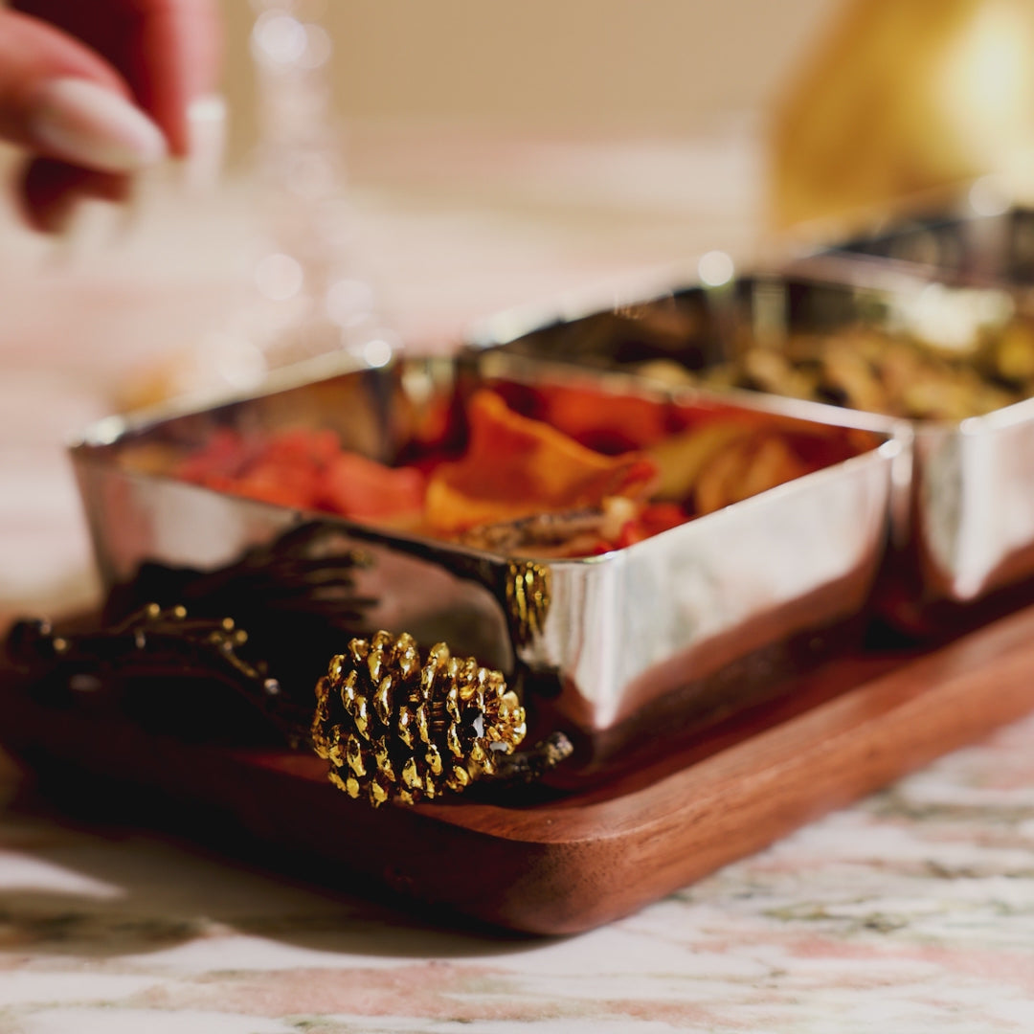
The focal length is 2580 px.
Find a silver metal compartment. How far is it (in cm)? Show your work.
Pixel: (506, 606)
Edge pixels: (78, 476), (861, 612)
Size in the image = √((861 - 78)² + (612 - 476)²) = 795 px
Real size ≈ 12.2 cm
Depth = focal length × real size / size in the image = 2580 × 12.2 / 795 = 39.6 cm
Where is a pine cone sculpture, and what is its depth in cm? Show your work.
Pixel: (412, 721)
Edge pixels: (317, 716), (526, 727)
Size in the image = √((526 - 317)² + (727 - 716)²) = 209 px
Real size ≈ 3.0 cm
Depth = focal length × real size / size in the image = 2580 × 3.0 / 209 = 37.0 cm
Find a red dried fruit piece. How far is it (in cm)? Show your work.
Pixel: (526, 472)
Edge pixels: (432, 476), (654, 465)
Size in the image = √((654 - 432)² + (476 - 465)²) = 222 px
Real size ≈ 3.7 cm
Depth = focal length × real size / size in the image = 2580 × 3.7 / 222 = 43.0 cm
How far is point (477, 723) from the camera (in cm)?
36.2
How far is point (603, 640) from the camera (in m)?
0.37
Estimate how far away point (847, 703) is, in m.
0.41
